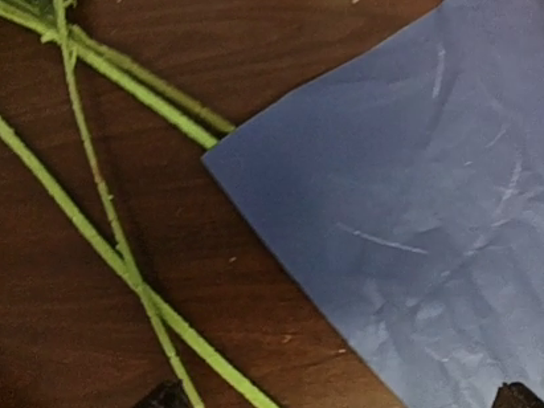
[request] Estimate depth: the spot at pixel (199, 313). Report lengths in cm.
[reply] 22.7 centimetres
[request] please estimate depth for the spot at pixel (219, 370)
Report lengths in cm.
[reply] 21.4 centimetres
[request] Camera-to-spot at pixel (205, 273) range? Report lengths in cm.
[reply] 23.2 centimetres
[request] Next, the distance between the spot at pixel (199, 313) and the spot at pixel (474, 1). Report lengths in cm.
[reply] 27.0 centimetres
